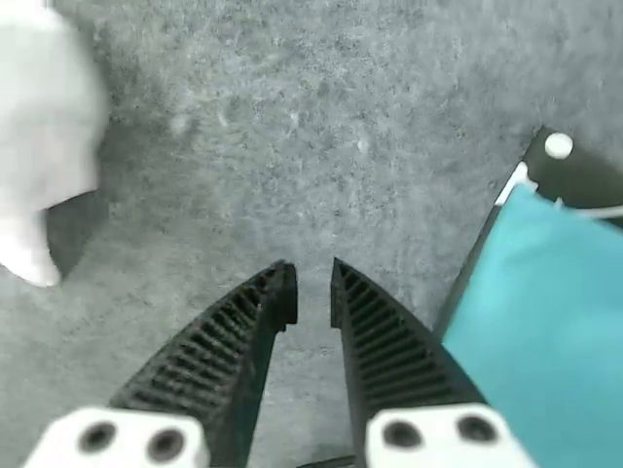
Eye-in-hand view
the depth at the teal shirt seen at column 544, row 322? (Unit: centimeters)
19.5 centimeters

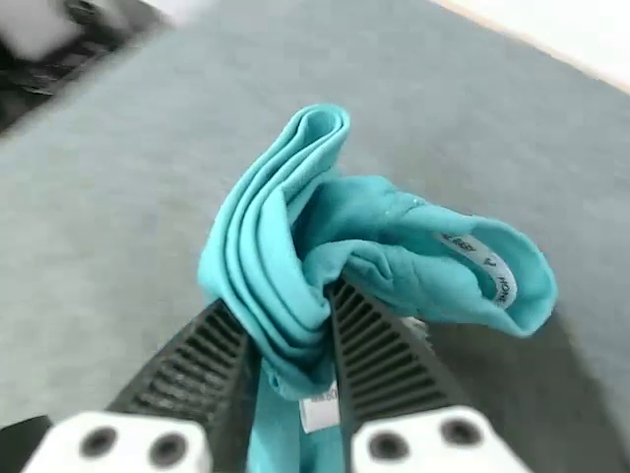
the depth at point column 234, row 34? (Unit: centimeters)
48.1 centimeters

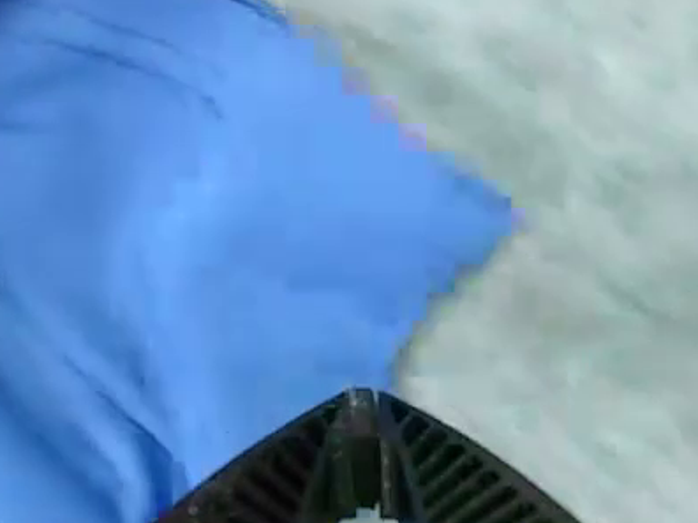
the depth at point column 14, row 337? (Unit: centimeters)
16.6 centimeters

